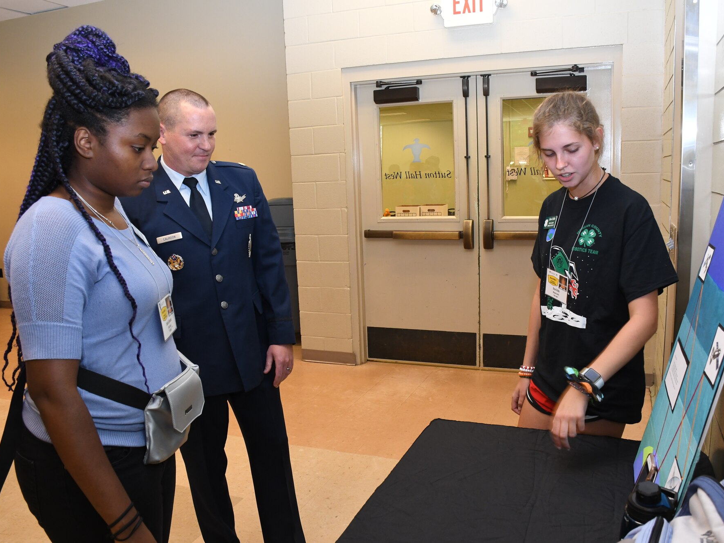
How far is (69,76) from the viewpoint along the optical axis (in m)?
1.17

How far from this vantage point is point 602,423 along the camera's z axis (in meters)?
1.48

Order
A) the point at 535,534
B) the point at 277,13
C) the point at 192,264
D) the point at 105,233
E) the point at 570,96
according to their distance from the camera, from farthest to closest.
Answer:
the point at 277,13
the point at 192,264
the point at 570,96
the point at 105,233
the point at 535,534

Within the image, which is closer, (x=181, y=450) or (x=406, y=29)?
(x=181, y=450)

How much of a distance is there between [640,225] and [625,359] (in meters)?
0.32

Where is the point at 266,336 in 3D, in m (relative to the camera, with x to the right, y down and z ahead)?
(-0.32, 0.22, 2.00)

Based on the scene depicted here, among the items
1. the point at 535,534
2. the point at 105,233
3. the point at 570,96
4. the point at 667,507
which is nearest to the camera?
the point at 667,507

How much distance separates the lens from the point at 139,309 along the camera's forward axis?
4.03ft

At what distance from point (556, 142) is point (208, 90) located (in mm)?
4376

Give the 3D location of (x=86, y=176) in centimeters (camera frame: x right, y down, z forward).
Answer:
(-56, -19, 120)

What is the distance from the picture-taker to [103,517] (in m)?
1.13

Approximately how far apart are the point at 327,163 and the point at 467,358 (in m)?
1.72

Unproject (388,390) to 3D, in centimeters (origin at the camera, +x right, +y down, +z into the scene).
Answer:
(17, 77, 381)

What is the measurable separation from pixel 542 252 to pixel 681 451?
2.69ft

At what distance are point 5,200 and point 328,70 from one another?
439 centimetres

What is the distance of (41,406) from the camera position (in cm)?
110

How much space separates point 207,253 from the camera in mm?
1803

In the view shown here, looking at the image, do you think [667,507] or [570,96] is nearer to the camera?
[667,507]

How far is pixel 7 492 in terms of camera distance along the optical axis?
270 centimetres

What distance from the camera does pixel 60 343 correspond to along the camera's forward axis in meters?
1.09

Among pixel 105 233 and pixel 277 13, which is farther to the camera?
pixel 277 13

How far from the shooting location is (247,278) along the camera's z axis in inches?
74.9

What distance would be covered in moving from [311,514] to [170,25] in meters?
4.52
